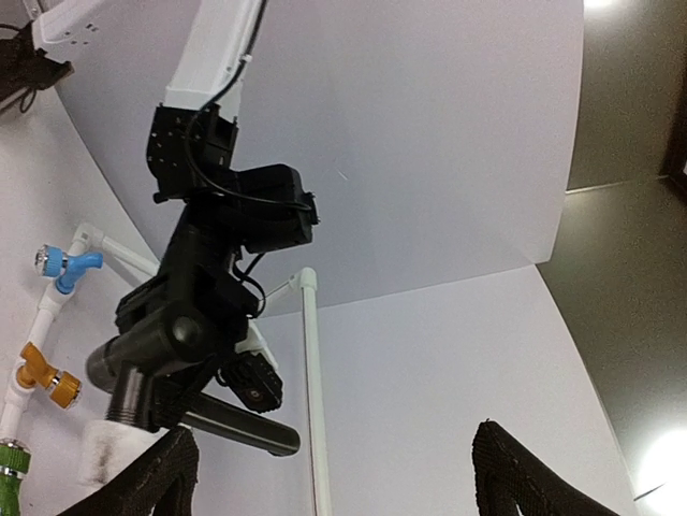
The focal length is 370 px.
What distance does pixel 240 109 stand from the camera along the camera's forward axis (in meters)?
0.601

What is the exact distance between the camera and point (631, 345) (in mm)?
725

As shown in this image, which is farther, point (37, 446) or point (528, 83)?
point (528, 83)

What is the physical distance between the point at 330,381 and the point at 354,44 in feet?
2.282

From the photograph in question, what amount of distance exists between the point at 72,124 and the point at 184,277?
605mm

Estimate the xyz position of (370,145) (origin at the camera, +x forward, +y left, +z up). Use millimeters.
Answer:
(668, -66, 211)

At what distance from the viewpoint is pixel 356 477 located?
0.652m

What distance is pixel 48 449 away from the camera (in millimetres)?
358

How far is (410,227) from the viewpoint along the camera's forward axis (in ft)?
2.663

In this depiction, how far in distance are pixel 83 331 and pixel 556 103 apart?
0.963 metres

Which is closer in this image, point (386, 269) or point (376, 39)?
point (376, 39)

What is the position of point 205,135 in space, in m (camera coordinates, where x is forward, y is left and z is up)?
(0.280, 0.107, 0.101)

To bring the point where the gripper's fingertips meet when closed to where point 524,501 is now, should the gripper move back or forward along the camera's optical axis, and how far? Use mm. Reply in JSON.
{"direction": "back", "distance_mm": 32}

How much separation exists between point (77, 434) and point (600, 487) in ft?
3.060

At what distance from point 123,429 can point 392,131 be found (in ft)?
2.094

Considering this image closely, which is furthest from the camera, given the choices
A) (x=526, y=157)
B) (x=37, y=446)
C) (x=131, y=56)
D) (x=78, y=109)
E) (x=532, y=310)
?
(x=532, y=310)

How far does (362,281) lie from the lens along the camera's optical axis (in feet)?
3.037

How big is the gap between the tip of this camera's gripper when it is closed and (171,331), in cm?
8.9

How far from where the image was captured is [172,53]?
50.6 centimetres

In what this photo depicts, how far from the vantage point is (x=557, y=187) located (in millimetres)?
749

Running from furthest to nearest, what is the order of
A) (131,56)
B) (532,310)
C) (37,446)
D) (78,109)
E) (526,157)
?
(532,310) > (526,157) > (78,109) > (131,56) > (37,446)

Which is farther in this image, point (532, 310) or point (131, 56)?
point (532, 310)

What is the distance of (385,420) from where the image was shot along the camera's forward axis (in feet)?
2.390

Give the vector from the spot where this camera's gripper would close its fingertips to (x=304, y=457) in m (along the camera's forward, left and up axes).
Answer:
(0.609, 0.068, -0.367)

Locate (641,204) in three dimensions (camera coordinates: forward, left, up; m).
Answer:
(1.048, -1.146, 0.203)

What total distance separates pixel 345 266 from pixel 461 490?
563mm

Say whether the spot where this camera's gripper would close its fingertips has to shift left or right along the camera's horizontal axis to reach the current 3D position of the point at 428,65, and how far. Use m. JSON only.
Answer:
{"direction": "right", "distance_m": 0.158}
